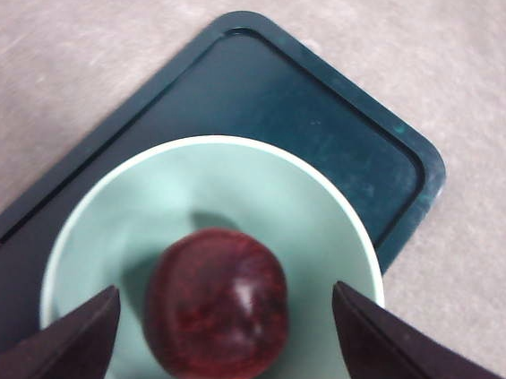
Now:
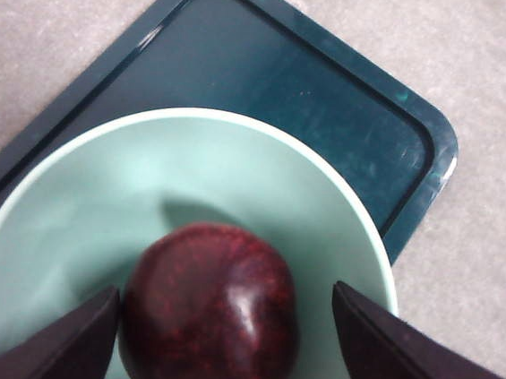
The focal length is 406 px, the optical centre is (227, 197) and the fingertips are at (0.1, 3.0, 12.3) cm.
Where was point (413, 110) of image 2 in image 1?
[407, 141]
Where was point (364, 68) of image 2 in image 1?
[367, 103]
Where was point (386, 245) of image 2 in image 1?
[380, 255]
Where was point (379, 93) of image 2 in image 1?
[379, 125]
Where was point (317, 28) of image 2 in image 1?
[328, 67]
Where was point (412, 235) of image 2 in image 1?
[403, 248]
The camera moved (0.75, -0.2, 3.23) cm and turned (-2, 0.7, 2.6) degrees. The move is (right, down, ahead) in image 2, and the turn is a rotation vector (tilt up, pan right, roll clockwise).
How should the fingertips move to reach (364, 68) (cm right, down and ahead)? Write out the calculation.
In image 1: (367, 103)
Lens distortion: small
Without the rotation = (367, 103) rotated by (2, -0.7, -2.6) degrees = (358, 82)
Parallax in y = 82 - 68 = 14 px
Pixels from centre = 82 - 197 = -115 px
Depth = (focal length × move down - pixels from centre × move ahead) / parallax = (406 × (-0.2) - (-115) × 3.23) / 14 = (-81.2 - (-371.45)) / 14 = 290.25 / 14 = 20.7 cm
Right of the camera = (x - centre x) × depth / focal length = (364 - 227) × 20.7 / 406 = 7.0 cm
Down from the camera = (y - centre y) × depth / focal length = (68 - 197) × 20.7 / 406 = -6.6 cm
From the fingertips = (right, down, depth) - fingertips = (7.0, -6.6, 20.7) - (0.1, 3.0, 12.3) = (6.9, -9.6, 8.4) cm
Would closing now pinch that exact spot? no
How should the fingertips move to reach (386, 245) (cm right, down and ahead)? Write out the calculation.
In image 1: (380, 255)
Lens distortion: small
Without the rotation = (380, 255) rotated by (2, -0.7, -2.6) degrees = (376, 234)
Parallax in y = 234 - 245 = -11 px
Pixels from centre = 234 - 197 = 37 px
Depth = (focal length × move down - pixels from centre × move ahead) / parallax = (406 × (-0.2) - 37 × 3.23) / (-11) = (-81.2 - 119.51) / (-11) = -200.71 / (-11) = 18.2 cm
Right of the camera = (x - centre x) × depth / focal length = (386 - 227) × 18.2 / 406 = 7.1 cm
Down from the camera = (y - centre y) × depth / focal length = (245 - 197) × 18.2 / 406 = 2.2 cm
From the fingertips = (right, down, depth) - fingertips = (7.1, 2.2, 18.2) - (0.1, 3.0, 12.3) = (7.0, -0.8, 5.9) cm
Would closing now pinch that exact spot? no
